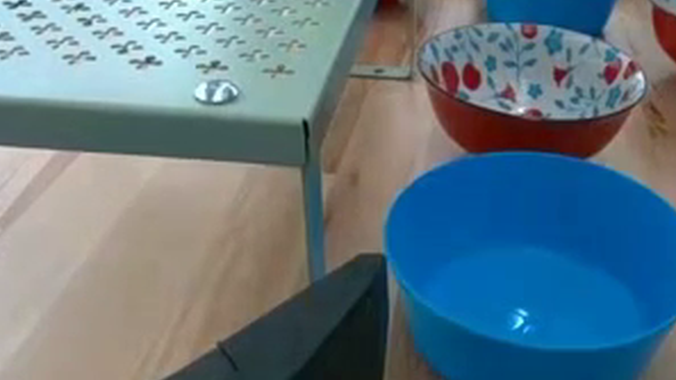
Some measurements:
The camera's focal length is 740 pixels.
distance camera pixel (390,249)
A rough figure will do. 283 millimeters
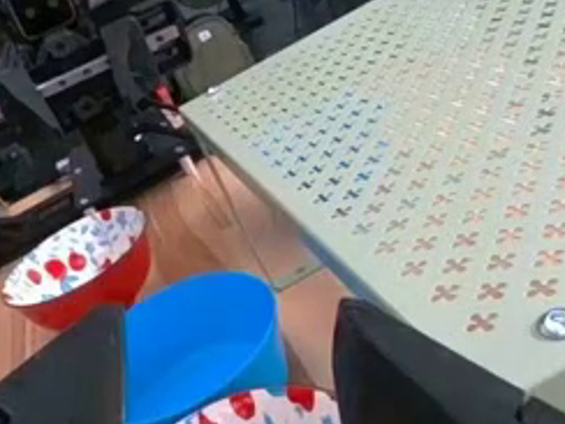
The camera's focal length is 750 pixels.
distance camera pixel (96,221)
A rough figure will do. 590 millimeters
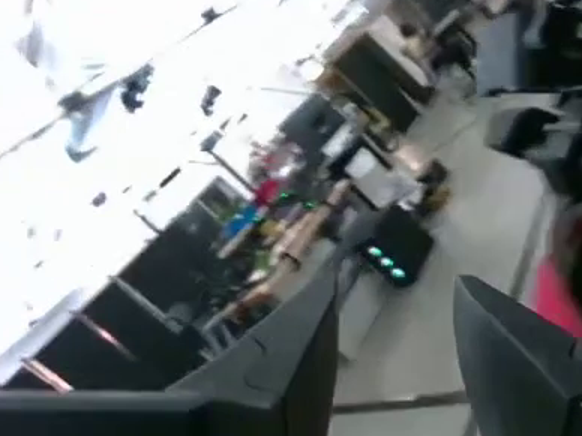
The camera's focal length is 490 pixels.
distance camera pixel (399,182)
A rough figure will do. 4628 millimeters
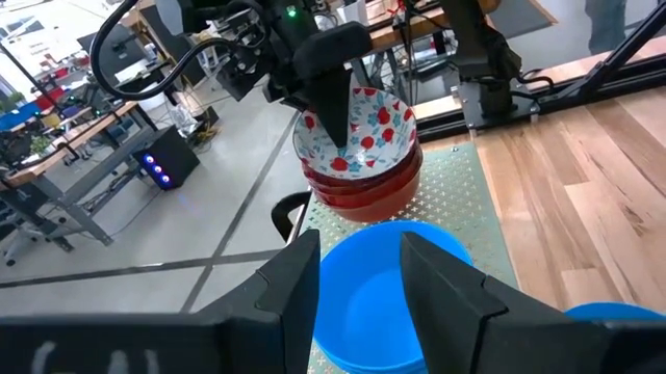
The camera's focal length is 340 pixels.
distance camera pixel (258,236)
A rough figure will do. 2341 millimeters
